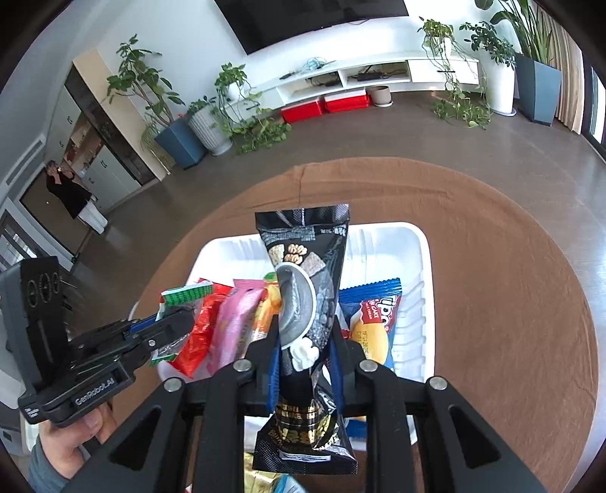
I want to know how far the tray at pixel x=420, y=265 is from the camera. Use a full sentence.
The tray at pixel x=420, y=265 lies at roughly 181 mm from the camera.
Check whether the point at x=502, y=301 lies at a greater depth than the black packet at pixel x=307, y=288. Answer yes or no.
Yes.
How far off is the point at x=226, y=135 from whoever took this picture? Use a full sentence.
The point at x=226, y=135 sits 1828 mm from the camera.
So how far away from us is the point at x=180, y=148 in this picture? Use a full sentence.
The point at x=180, y=148 has a depth from the camera of 1894 mm.
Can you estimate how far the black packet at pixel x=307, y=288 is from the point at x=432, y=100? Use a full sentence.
Measured in 3D, the distance from the point at x=432, y=100 to the black packet at pixel x=307, y=288 is 2060 mm.
